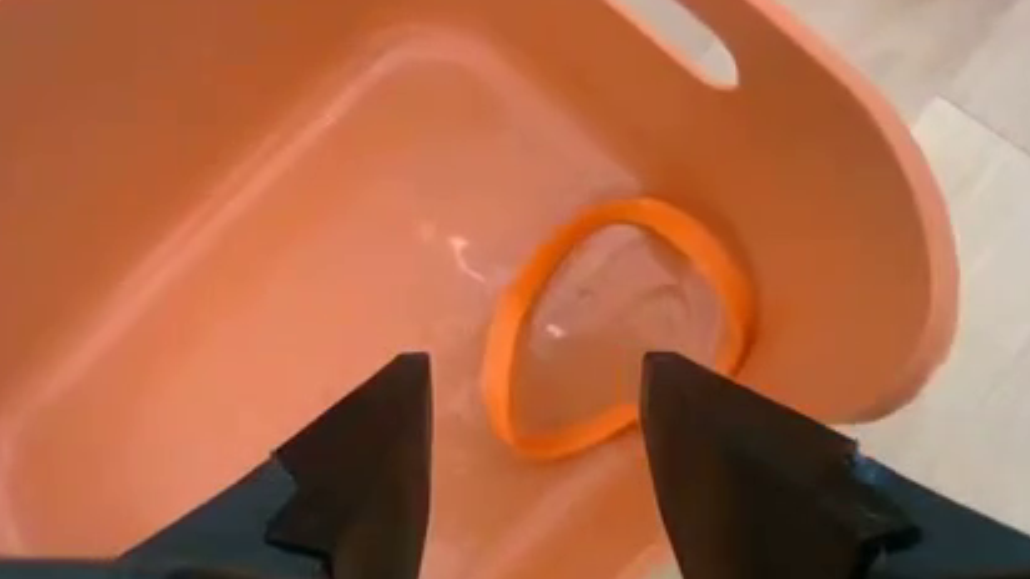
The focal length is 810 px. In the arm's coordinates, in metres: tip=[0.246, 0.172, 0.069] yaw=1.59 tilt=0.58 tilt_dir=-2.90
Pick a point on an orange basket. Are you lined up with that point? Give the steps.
Orange basket: pixel (210, 180)
Spot straight below the gripper: (558, 418)
Offset right in the picture ~ -0.084 m
Offset up in the picture ~ 0.059 m
Picture right, in the arm's axes = (cos(yaw), sin(yaw)) = (cos(1.59), sin(1.59)) = (-0.019, 1.000)
Picture up, in the arm's axes = (-sin(yaw), cos(yaw)) = (-1.000, -0.019)
Move = offset right * picture right + offset up * picture up = -0.084 * (-0.019, 1.000) + 0.059 * (-1.000, -0.019) = (-0.057, -0.085) m
New position = tip + move = (0.246, 0.172) + (-0.057, -0.085) = (0.189, 0.087) m
Length of the move = sqrt((-0.057)**2 + (-0.085)**2) = 0.102 m
Lined up (within 0.02 m)? 0.102 >= 0.02, so no
